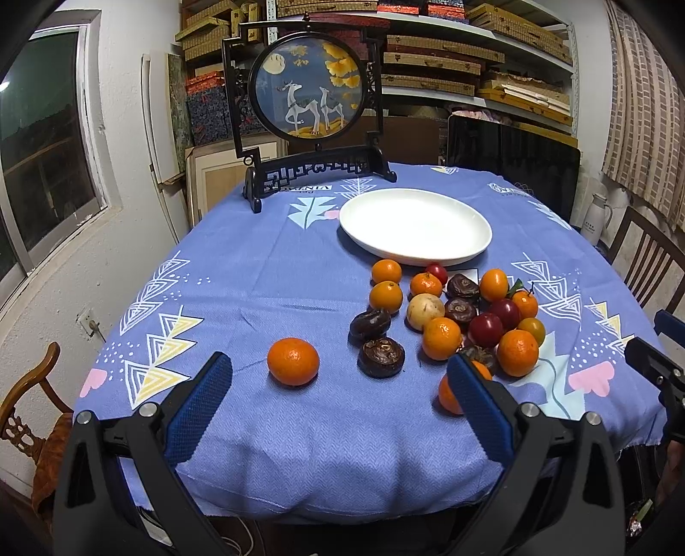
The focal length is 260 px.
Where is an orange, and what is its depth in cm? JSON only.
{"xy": [293, 358], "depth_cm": 20.9}
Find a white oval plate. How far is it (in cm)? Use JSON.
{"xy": [410, 226], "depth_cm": 44.5}
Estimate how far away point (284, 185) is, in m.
0.63
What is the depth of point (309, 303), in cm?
31.1
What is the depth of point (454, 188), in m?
0.64
